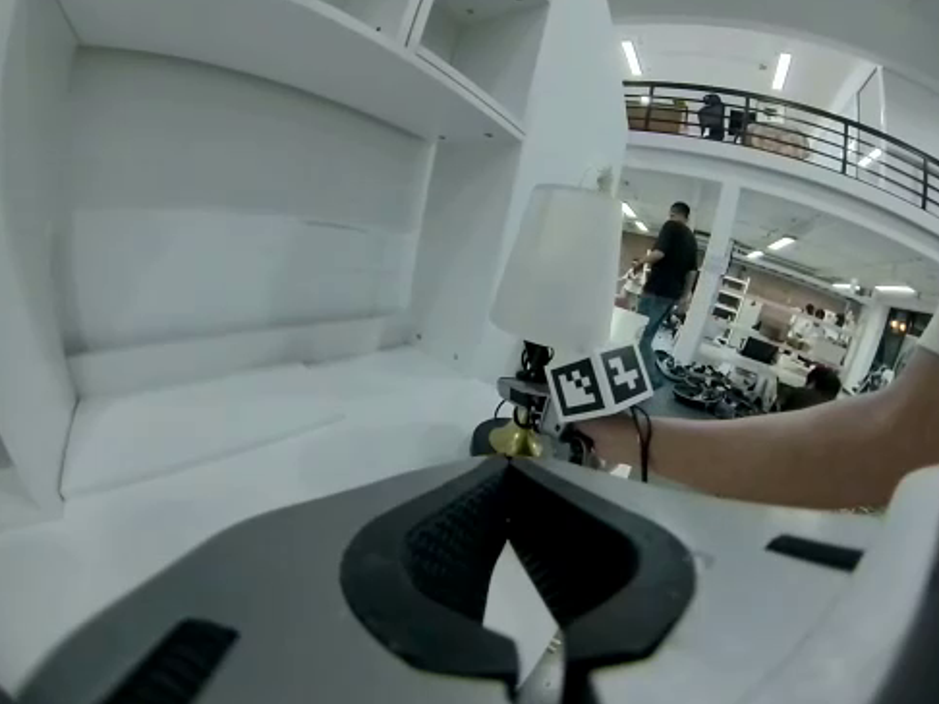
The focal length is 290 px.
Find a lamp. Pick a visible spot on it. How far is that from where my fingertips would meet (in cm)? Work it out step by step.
Where the fingertips would meet: pixel (524, 446), depth ~ 11.0 cm
Lamp: pixel (557, 283), depth ~ 30.8 cm
Ahead = object depth - fingertip depth = 30.8 - 11.0 = 19.8 cm
Right of the fingertips ~ 4.9 cm
Down from the fingertips ~ -8.5 cm
Distance = sqrt(ahead**2 + right**2 + down**2) = sqrt(19.8**2 + 4.9**2 + (-8.5)**2) = 22.1 cm
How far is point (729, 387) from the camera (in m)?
2.692
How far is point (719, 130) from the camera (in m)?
3.178
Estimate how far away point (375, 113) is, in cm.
46.4
